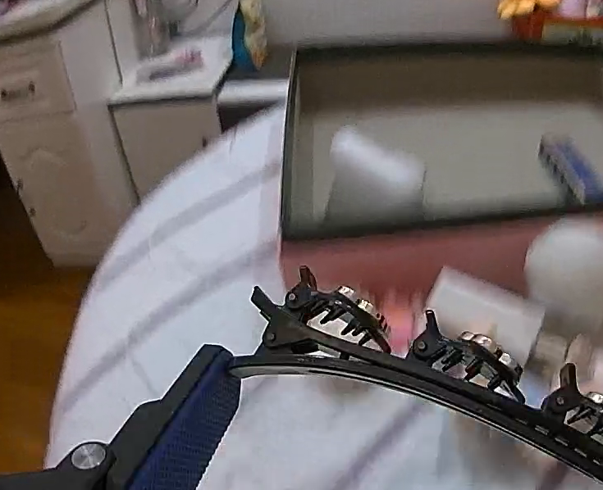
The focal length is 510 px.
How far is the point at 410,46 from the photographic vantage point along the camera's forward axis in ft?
1.287

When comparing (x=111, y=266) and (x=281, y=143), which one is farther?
(x=281, y=143)

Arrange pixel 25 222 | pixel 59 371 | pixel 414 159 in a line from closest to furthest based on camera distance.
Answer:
pixel 414 159 → pixel 59 371 → pixel 25 222

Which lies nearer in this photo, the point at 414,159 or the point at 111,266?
the point at 111,266

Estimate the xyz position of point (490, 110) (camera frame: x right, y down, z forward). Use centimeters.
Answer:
(15.7, -11.5, 39.6)

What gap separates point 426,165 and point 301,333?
257 millimetres

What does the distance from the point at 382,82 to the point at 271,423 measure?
0.303 metres

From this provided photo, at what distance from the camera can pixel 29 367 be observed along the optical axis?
1147mm

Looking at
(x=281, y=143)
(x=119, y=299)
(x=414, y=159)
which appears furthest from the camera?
(x=281, y=143)

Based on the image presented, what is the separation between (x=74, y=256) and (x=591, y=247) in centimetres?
143.9

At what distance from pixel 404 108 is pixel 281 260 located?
231mm

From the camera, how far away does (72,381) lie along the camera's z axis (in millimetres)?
243

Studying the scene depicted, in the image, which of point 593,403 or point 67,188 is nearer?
point 593,403

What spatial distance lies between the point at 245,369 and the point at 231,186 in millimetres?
251

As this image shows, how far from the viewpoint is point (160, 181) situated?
1364mm

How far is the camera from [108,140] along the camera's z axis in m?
1.231

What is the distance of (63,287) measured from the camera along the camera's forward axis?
4.426ft

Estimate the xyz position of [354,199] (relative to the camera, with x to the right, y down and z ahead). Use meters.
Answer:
(0.027, -0.024, 0.262)

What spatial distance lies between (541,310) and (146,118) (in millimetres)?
1200

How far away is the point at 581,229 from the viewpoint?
190 millimetres

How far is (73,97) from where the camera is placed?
3.451 feet

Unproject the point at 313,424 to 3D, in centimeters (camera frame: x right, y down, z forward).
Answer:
(0.3, 7.7, 20.9)

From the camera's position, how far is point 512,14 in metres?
1.134
